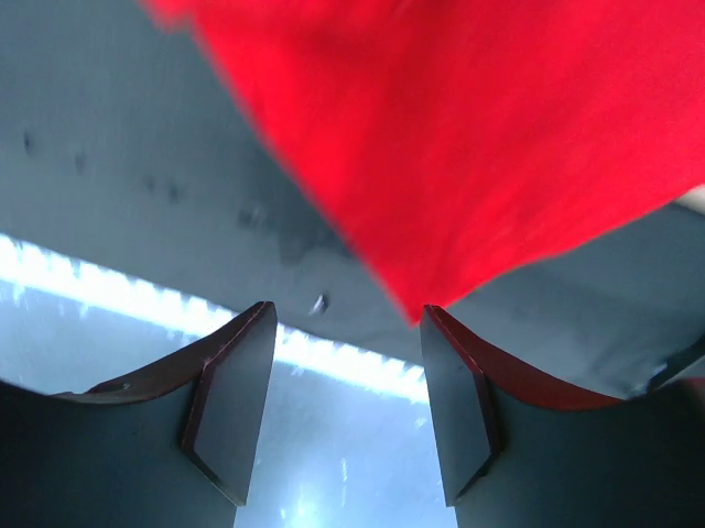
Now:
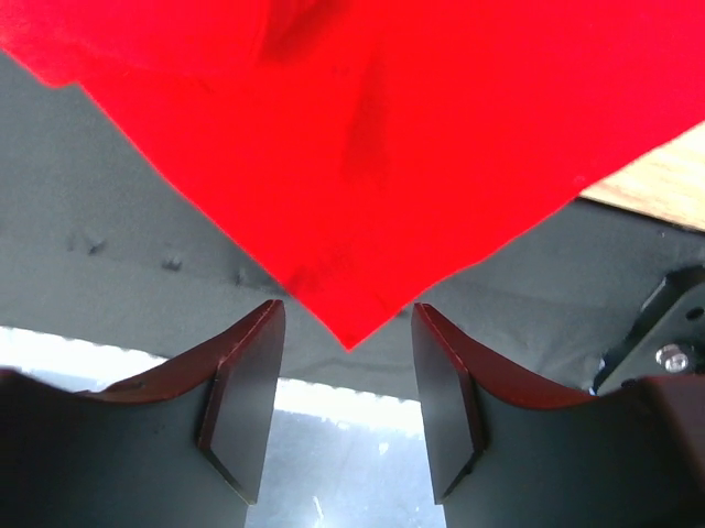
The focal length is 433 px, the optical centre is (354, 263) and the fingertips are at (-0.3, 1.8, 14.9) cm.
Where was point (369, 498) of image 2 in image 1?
[401, 469]
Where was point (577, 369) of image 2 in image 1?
[634, 369]
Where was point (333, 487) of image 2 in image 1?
[364, 456]
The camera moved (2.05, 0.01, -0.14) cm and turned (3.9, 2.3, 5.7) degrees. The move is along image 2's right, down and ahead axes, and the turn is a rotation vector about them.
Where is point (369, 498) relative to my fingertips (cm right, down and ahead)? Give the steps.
Match in image 1: (401, 469)
Lens distortion: small
Without the rotation = (401, 469) rotated by (-3.9, -2.3, -5.7) degrees = (407, 500)
Shift in x = 407 − 369 = 38 px
Pixels from centre = 407 − 354 = 53 px
Depth = (focal length × move right − pixels from centre × move ahead) / shift = (433 × 2.05 − 53 × (-0.14)) / 38 = (887.65 − (-7.42)) / 38 = 895.07 / 38 = 23.6 cm
Right of the camera ≈ 0.8 cm
Down from the camera ≈ 13.0 cm
Offset = (right, down, depth) − fingertips = (0.8, 13.0, 23.6) − (-0.3, 1.8, 14.9) = (1.1, 11.2, 8.7) cm
Between the fingers? no
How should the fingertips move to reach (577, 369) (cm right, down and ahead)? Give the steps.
Match in image 1: (634, 369)
Lens distortion: small
Without the rotation = (634, 369) rotated by (-3.9, -2.3, -5.7) degrees = (625, 370)
Shift in x = 625 − 577 = 48 px
Pixels from centre = 625 − 354 = 271 px
Depth = (focal length × move right − pixels from centre × move ahead) / shift = (433 × 2.05 − 271 × (-0.14)) / 48 = (887.65 − (-37.94)) / 48 = 925.59 / 48 = 19.3 cm
Right of the camera ≈ 10.1 cm
Down from the camera ≈ 4.8 cm
Offset = (right, down, depth) − fingertips = (10.1, 4.8, 19.3) − (-0.3, 1.8, 14.9) = (10.4, 3.0, 4.4) cm
Between the fingers? no
